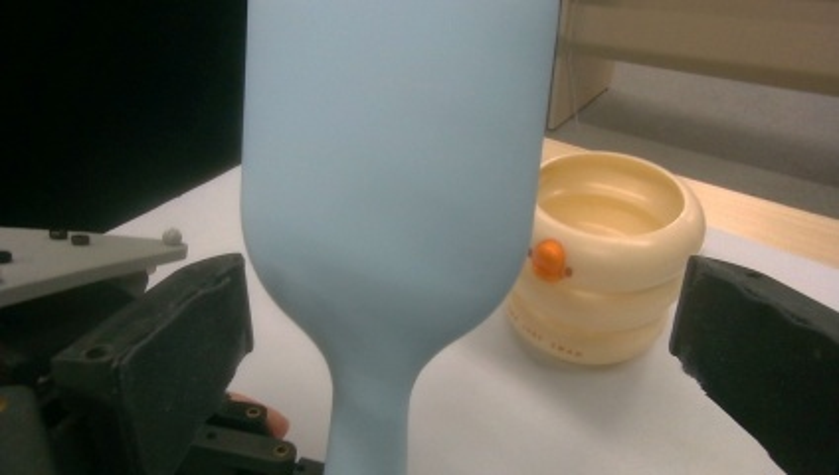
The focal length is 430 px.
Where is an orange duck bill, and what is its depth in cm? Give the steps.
Pixel: (551, 260)
Endpoints: (549, 240), (549, 280)
Size in the image = 280 − 240 = 40 px
Real size ≈ 2.1 cm
Distance = focal length × real size / size in the image = 430 × 2.1 / 40 = 22.6 cm
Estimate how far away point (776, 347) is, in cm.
6.7
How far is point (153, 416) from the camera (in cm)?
6.2
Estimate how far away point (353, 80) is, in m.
0.084
